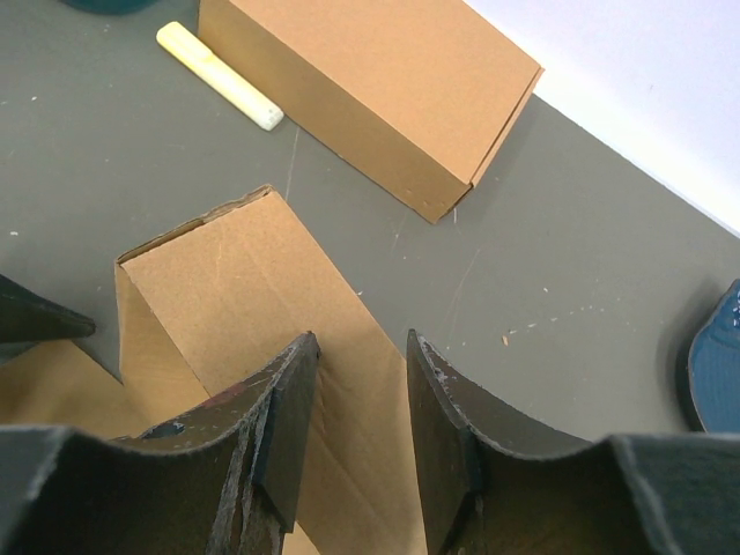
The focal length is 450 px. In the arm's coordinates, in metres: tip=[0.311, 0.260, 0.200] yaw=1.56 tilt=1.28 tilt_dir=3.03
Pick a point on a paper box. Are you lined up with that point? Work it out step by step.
Paper box: at (222, 289)
Spot straight below the gripper: (355, 345)
Gap right in the image ≈ -0.044 m
Gap up in the image ≈ 0.014 m
Image right, in the arm's axes = (cos(yaw), sin(yaw)) = (cos(1.56), sin(1.56)) = (0.011, 1.000)
Image up, in the arm's axes = (-sin(yaw), cos(yaw)) = (-1.000, 0.011)
Move = gap right * image right + gap up * image up = -0.044 * (0.011, 1.000) + 0.014 * (-1.000, 0.011) = (-0.014, -0.044) m
New position = tip + move = (0.311, 0.260) + (-0.014, -0.044) = (0.297, 0.216) m
Length of the move = sqrt((-0.014)^2 + (-0.044)^2) = 0.046 m
Lined up (within 0.02 m)? 0.046 >= 0.02, so no
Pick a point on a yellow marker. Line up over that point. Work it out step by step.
Yellow marker: at (176, 39)
Spot straight below the gripper: (355, 345)
Gap right in the image ≈ -0.106 m
Gap up in the image ≈ 0.279 m
Image right, in the arm's axes = (cos(yaw), sin(yaw)) = (cos(1.56), sin(1.56)) = (0.011, 1.000)
Image up, in the arm's axes = (-sin(yaw), cos(yaw)) = (-1.000, 0.011)
Move = gap right * image right + gap up * image up = -0.106 * (0.011, 1.000) + 0.279 * (-1.000, 0.011) = (-0.280, -0.103) m
New position = tip + move = (0.311, 0.260) + (-0.280, -0.103) = (0.031, 0.157) m
Length of the move = sqrt((-0.280)^2 + (-0.103)^2) = 0.298 m
Lined up to begin with (within 0.02 m)? 0.298 >= 0.02, so no
